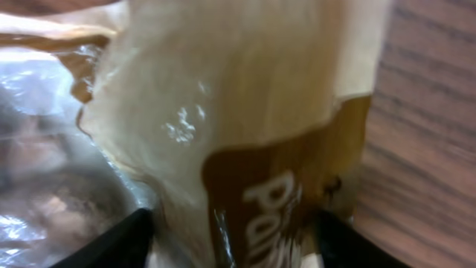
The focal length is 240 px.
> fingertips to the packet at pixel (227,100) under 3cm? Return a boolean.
false
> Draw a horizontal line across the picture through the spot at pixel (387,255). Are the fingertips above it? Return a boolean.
true
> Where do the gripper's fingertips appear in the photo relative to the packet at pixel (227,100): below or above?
below
